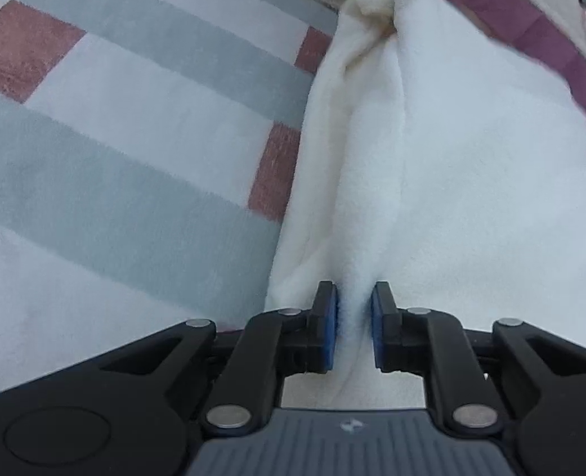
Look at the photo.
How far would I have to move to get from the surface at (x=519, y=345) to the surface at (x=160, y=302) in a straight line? Just about 0.15 m.
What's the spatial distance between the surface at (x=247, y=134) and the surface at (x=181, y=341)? It comes to 0.17 m.
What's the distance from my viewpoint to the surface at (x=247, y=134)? The depth is 0.24 m.
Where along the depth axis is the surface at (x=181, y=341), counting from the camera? Somewhere near 0.09 m.
